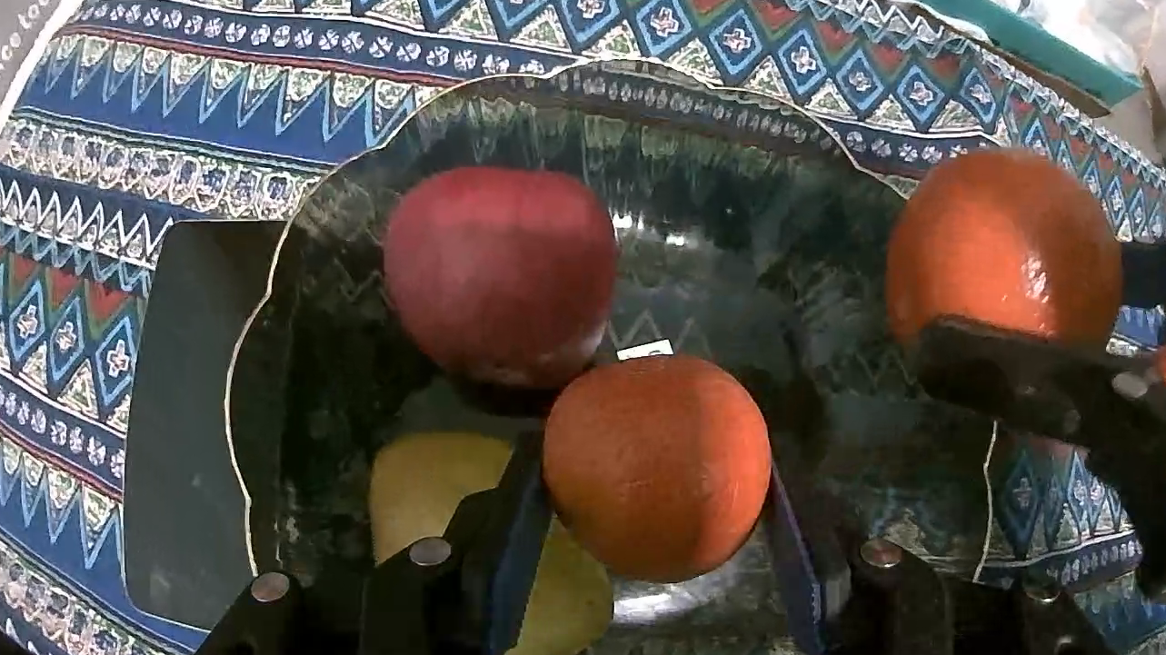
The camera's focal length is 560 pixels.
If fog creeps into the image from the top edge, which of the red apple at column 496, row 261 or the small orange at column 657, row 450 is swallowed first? the red apple
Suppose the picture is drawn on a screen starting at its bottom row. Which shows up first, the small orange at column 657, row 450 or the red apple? the small orange
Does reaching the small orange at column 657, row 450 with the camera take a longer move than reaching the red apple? no
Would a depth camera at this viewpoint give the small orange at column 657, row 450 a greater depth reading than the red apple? no
